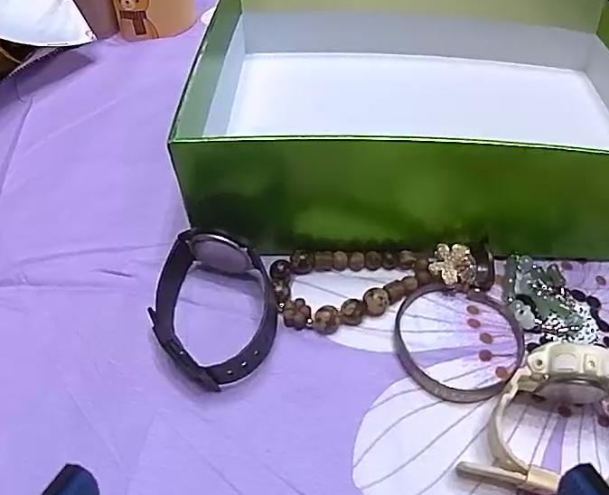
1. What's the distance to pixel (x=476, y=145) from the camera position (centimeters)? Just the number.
21.8
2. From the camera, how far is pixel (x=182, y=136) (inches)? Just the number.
9.5
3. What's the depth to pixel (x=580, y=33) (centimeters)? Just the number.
37.1
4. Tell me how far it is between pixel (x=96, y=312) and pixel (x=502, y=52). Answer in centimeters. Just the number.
34.0
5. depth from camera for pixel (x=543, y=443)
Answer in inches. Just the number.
8.1
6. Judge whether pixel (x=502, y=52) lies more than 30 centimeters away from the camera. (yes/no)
Yes
